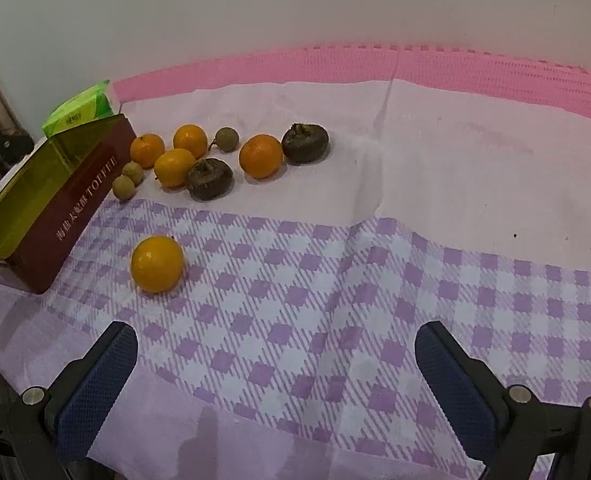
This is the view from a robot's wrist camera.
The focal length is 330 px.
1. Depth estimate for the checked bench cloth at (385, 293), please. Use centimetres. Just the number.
17.6
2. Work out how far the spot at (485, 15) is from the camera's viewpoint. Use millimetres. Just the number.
355
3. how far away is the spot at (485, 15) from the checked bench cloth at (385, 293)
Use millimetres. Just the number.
476
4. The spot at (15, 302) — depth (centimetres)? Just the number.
23.8
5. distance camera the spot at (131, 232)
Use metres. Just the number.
0.265
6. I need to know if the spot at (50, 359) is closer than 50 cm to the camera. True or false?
true
